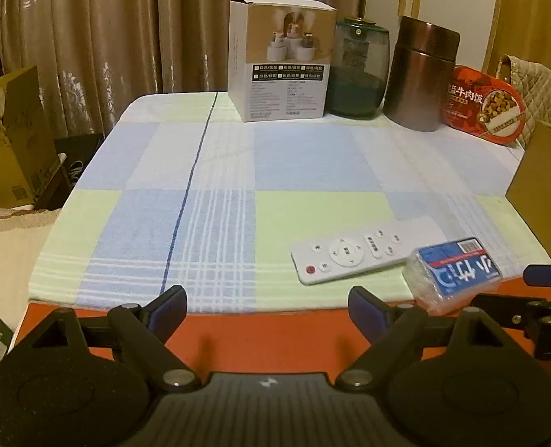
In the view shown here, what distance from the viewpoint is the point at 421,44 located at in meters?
0.39

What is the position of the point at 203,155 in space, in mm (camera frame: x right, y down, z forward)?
(-89, -84, 362)

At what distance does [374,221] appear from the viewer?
29.6cm

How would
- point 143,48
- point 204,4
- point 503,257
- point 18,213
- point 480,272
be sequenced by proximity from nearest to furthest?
point 480,272
point 503,257
point 18,213
point 204,4
point 143,48

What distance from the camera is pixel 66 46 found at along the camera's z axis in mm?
968

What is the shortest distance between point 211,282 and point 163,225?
8.1 centimetres

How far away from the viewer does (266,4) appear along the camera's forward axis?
32.2 cm

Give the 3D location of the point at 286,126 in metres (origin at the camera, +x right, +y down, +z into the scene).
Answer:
(0.016, -0.144, 0.435)

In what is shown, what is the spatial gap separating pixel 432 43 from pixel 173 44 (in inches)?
41.09

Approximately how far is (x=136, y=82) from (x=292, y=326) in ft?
4.55

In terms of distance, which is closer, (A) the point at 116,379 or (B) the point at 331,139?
(A) the point at 116,379

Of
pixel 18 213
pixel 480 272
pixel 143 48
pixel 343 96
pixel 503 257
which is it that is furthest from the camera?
pixel 143 48

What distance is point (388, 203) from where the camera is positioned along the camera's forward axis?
0.32 m

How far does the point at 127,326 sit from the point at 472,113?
2.086 feet

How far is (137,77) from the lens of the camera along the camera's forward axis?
118.0cm

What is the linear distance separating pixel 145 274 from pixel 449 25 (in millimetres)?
895

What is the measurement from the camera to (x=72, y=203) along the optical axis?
281 mm

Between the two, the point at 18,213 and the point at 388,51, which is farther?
the point at 18,213

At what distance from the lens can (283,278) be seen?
240 millimetres

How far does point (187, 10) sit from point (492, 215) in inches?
49.91

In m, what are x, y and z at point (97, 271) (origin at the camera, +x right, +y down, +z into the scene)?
(-0.151, 0.041, 0.225)

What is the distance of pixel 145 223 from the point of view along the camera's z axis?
27.1 centimetres
